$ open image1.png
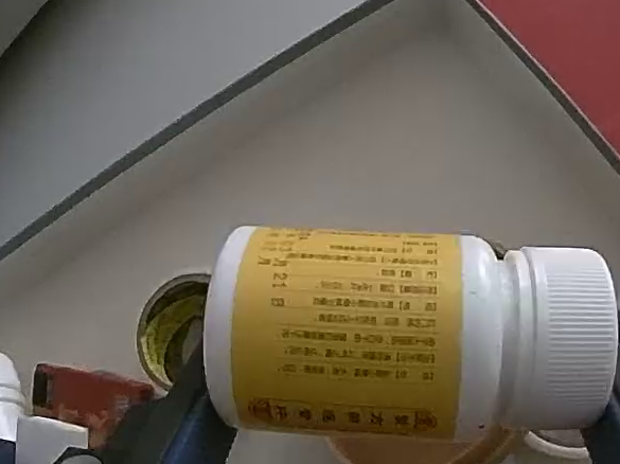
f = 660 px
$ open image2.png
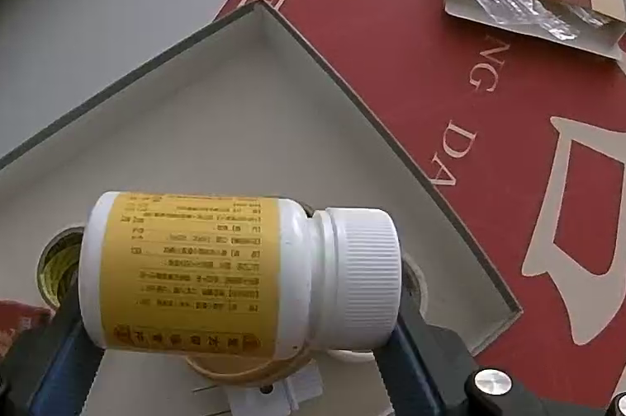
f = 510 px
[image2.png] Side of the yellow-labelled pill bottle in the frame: left.
